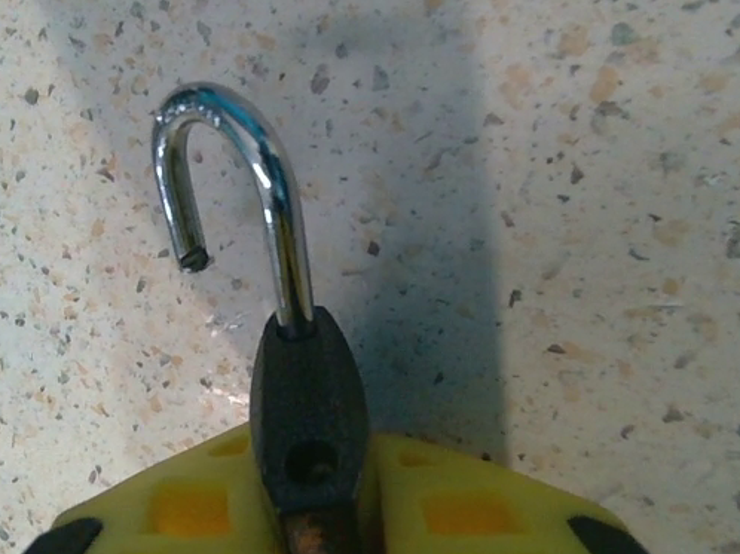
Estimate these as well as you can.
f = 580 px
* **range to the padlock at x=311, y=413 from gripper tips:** 0.028 meters
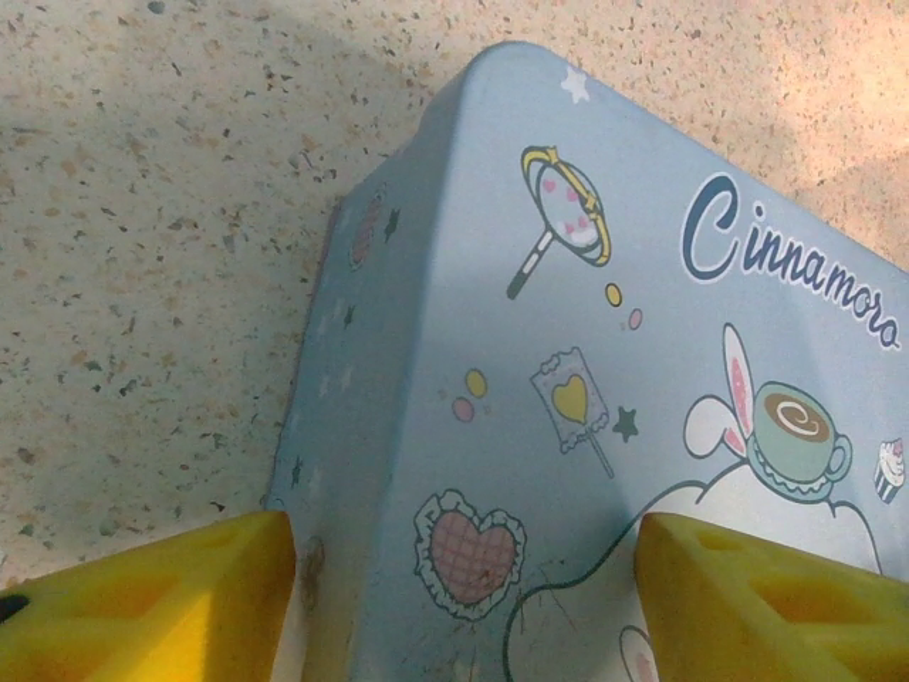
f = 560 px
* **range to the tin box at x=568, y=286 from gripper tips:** 0.047 meters
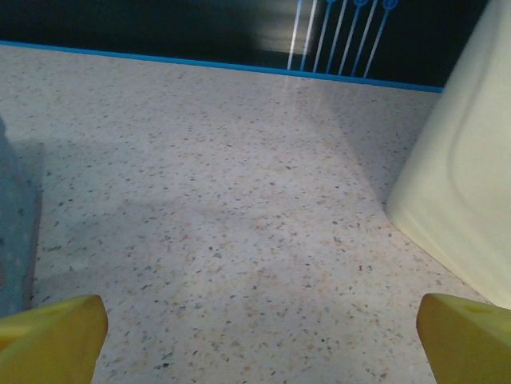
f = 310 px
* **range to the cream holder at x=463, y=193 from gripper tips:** 0.154 meters
